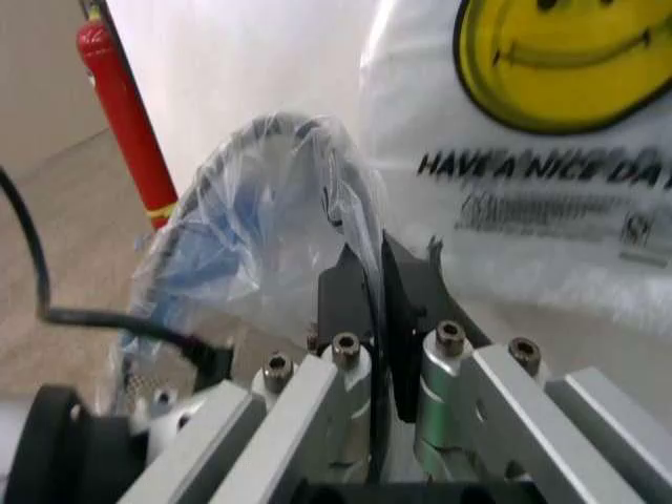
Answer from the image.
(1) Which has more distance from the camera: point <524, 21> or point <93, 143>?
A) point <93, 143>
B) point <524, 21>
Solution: A
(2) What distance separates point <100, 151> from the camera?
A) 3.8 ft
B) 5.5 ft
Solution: B
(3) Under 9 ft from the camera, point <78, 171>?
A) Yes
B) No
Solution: A
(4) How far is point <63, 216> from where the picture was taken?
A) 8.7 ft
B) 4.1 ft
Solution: B
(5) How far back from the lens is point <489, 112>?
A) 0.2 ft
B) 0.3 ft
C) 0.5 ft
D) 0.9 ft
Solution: D
